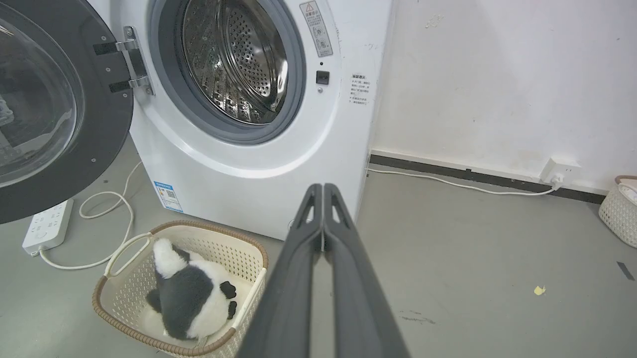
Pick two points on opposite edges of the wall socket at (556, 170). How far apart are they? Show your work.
Actual size ~ 12.2 cm
Edges: (543, 168), (579, 175)
Size in pixels = sqrt((579 - 543)**2 + (175 - 168)**2) = 37 px
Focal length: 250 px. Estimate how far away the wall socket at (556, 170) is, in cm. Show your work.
Depth = focal length * actual size / size in pixels = 250 * 12.2 / 37 = 82.4 cm
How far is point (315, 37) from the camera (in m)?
0.39
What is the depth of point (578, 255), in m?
0.71
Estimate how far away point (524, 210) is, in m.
0.87
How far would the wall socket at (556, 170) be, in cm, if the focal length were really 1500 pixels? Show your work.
Depth = focal length * actual size / size in pixels = 1500 * 12.2 / 37 = 494.6 cm
